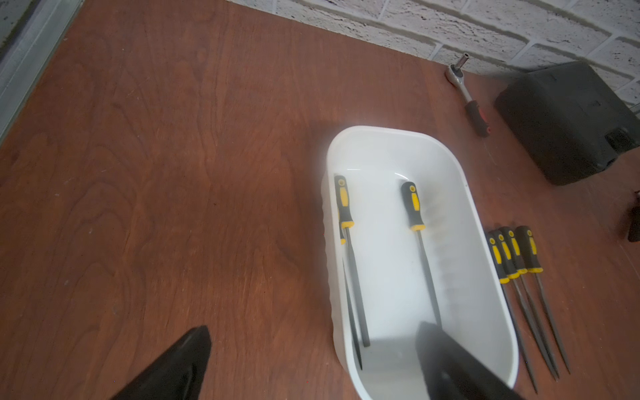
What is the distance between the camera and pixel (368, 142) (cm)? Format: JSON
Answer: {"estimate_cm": 28.0}
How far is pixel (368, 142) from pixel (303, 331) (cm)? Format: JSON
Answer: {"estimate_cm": 21.3}
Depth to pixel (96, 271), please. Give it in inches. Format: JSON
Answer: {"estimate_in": 7.8}
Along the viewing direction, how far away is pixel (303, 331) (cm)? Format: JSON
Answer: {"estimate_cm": 22.2}
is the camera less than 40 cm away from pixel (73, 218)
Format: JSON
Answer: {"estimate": true}
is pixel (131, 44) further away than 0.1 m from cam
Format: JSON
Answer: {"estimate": true}
